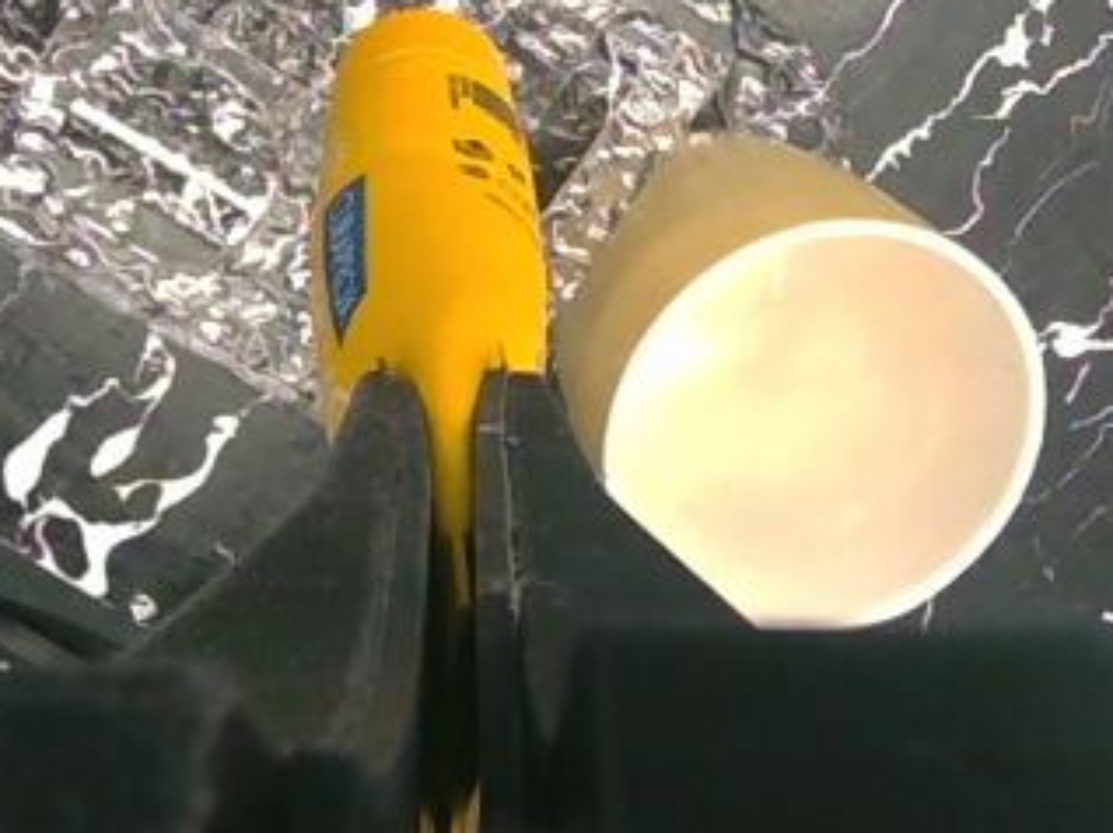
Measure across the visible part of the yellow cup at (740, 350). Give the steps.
Real size ≈ 8.9 cm
Opposite edges: (599, 249), (997, 535)
Apparent size = √((997 - 599)² + (535 - 249)²) = 490 px
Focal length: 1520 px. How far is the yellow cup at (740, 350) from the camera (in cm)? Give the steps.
Distance from the camera = focal length · real size / apparent size = 1520 · 8.9 / 490 = 27.6 cm
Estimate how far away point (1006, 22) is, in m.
0.364
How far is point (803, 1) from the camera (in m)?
0.355
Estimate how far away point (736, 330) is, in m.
0.297
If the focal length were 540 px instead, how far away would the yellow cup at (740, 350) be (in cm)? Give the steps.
Distance from the camera = focal length · real size / apparent size = 540 · 8.9 / 490 = 9.8 cm
